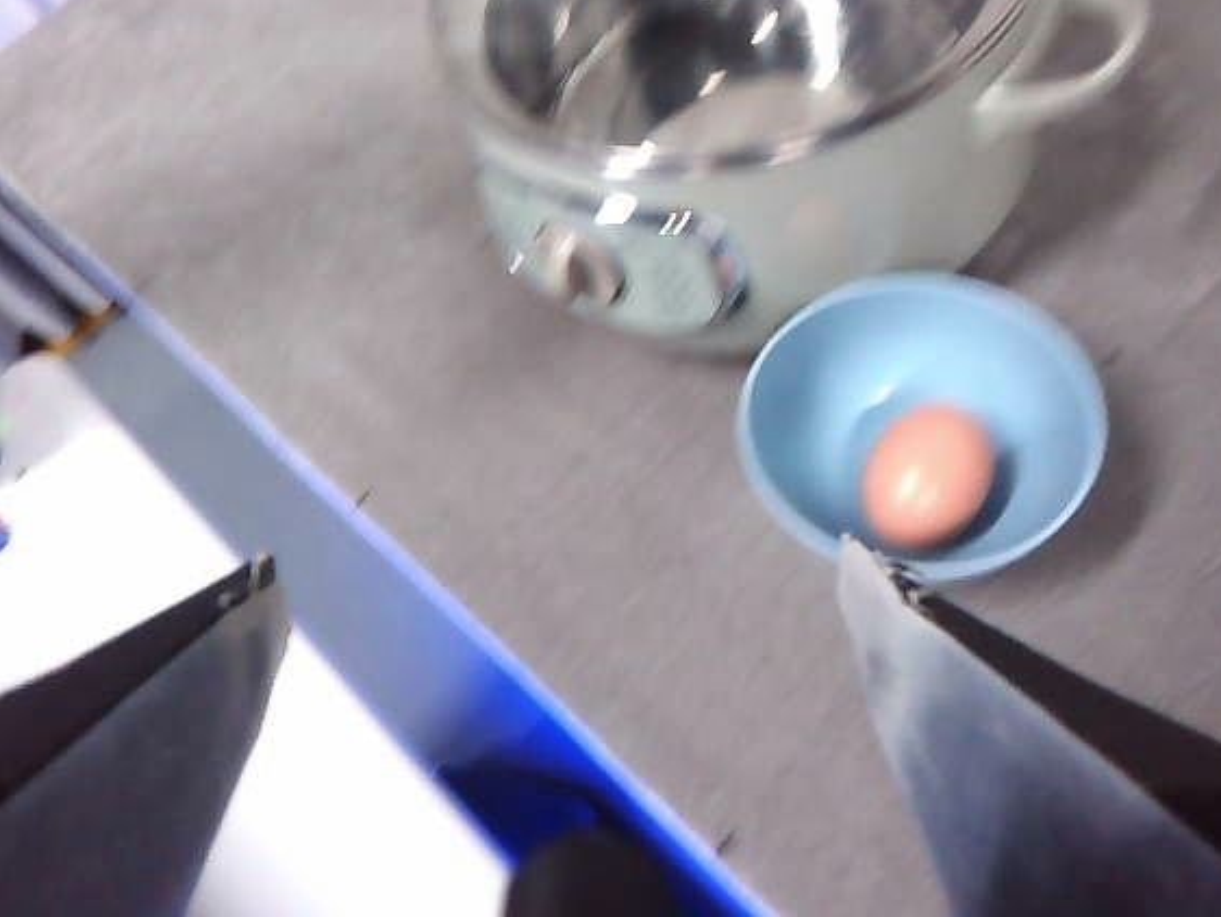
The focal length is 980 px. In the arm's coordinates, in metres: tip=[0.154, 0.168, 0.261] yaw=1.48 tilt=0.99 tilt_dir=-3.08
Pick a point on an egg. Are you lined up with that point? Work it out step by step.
Egg: at (928, 476)
Going straight down, the gripper lands at: (729, 880)
Error right in the picture ≈ 0.085 m
Error up in the picture ≈ 0.121 m
Picture right, in the arm's axes = (cos(yaw), sin(yaw)) = (cos(1.48), sin(1.48)) = (0.091, 0.996)
Picture up, in the arm's axes = (-sin(yaw), cos(yaw)) = (-0.996, 0.091)
Move = error right × picture right + error up × picture up = 0.085 × (0.091, 0.996) + 0.121 × (-0.996, 0.091) = (-0.113, 0.096) m
New position = tip + move = (0.154, 0.168) + (-0.113, 0.096) = (0.041, 0.264) m
Length of the move = √((-0.113)² + 0.096²) = 0.148 m
Lined up (within 0.02 m)? 0.148 ≥ 0.02, so no
